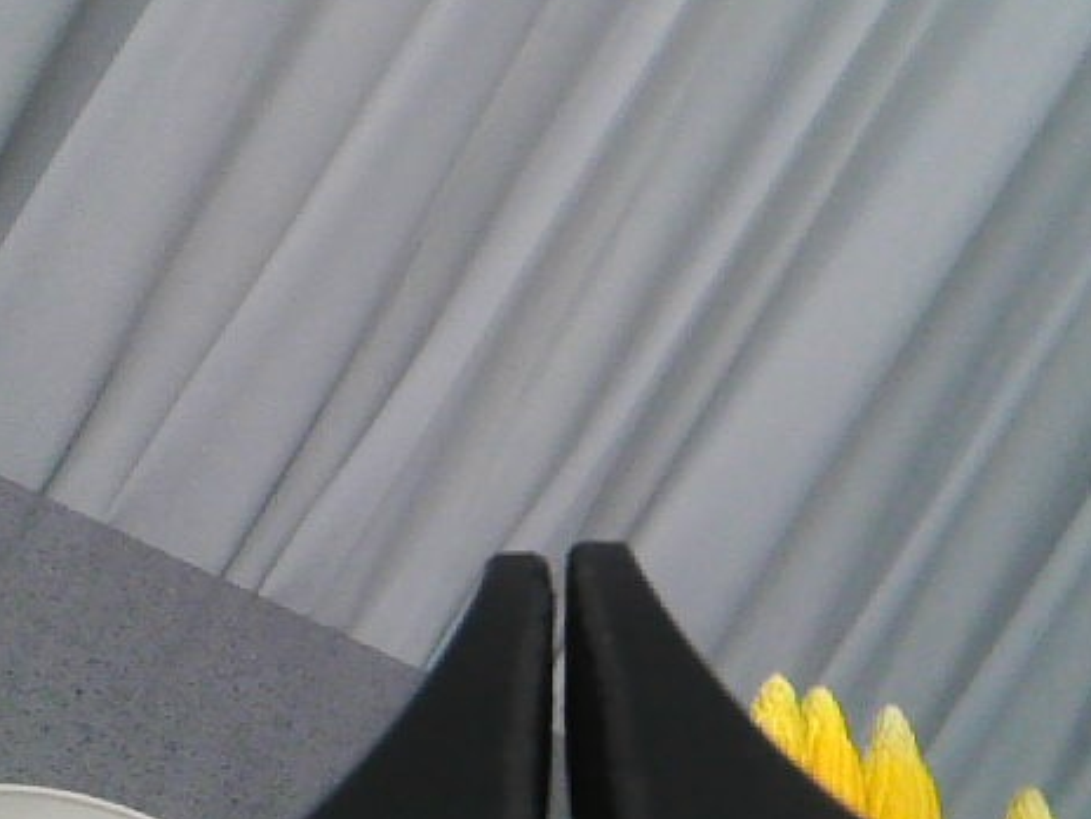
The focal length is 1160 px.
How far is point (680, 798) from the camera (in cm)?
7.3
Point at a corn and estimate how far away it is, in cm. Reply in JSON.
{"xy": [904, 810], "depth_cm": 54.8}
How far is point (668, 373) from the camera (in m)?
0.850
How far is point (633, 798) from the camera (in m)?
0.074
